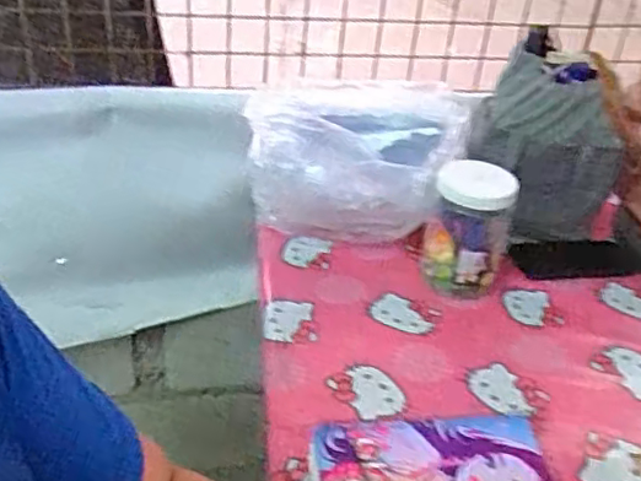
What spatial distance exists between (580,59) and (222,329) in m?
0.701

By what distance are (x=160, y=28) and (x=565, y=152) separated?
594mm

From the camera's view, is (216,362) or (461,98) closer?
(461,98)

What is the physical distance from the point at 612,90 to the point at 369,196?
1.210 feet

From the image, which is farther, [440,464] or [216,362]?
[216,362]

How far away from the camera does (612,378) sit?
81.6 cm

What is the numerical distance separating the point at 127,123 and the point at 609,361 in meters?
0.728

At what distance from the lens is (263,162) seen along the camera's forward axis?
91.3cm

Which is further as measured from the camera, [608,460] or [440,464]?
[608,460]

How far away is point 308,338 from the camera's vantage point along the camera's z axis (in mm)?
838

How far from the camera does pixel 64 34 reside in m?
0.994

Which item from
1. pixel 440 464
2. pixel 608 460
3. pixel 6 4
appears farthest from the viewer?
pixel 6 4

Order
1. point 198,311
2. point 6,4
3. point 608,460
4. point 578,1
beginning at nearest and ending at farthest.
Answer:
point 608,460 → point 6,4 → point 578,1 → point 198,311

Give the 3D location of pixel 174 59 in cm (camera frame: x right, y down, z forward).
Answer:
(-21.2, -26.4, 102.2)

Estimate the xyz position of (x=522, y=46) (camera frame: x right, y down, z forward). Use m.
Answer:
(0.295, -0.284, 1.032)

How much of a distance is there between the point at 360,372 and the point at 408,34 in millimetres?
532

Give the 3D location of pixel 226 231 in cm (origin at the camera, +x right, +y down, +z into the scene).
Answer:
(-15.2, -1.5, 113.4)

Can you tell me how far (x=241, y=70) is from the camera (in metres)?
1.032

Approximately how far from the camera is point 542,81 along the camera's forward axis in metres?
0.981

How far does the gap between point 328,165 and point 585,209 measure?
15.18 inches

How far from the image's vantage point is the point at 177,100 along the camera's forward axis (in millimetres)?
1027

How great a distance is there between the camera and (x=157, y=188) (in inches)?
42.98

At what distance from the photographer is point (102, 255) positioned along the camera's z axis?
112.9cm
